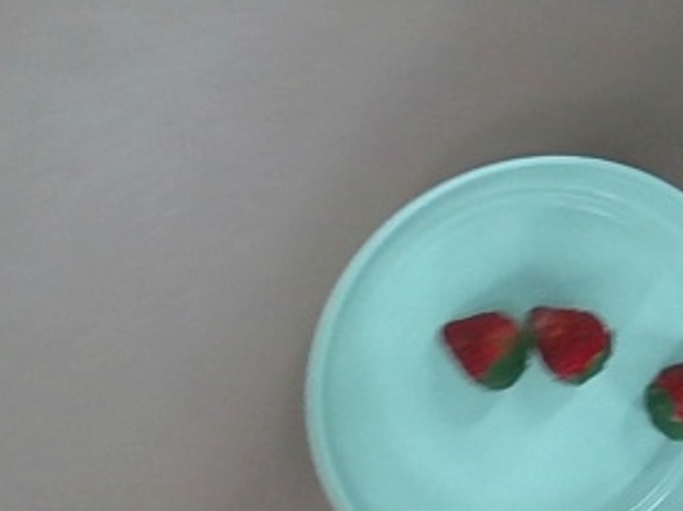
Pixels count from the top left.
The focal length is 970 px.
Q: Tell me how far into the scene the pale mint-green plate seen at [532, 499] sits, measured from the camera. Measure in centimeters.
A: It's about 43.4 cm away.
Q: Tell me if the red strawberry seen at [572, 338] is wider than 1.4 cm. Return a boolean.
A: true
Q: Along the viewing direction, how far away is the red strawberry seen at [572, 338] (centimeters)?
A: About 40.0 cm.
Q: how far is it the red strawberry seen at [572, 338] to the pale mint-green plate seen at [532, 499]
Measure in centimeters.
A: Estimated: 8.2 cm.
